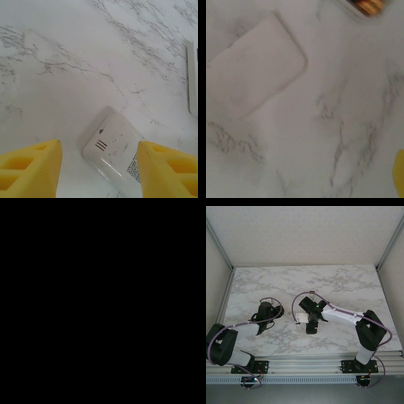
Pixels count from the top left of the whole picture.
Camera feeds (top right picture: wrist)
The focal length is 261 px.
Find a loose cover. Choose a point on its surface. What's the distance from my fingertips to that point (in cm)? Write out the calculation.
Where the fingertips would meet: at (269, 161), depth ≈ 9.3 cm
Loose cover: at (248, 65), depth ≈ 14.3 cm
Forward = object depth − fingertip depth = 14.3 − 9.3 = 5.0 cm
Right of the fingertips ≈ -1.1 cm
Down from the fingertips ≈ -3.3 cm
Total distance = √(forward² + right² + down²) = √(5.0² + (-1.1)² + (-3.3)²) = 6.1 cm
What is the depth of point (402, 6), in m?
0.151
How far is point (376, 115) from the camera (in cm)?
16.5
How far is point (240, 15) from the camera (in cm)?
13.7
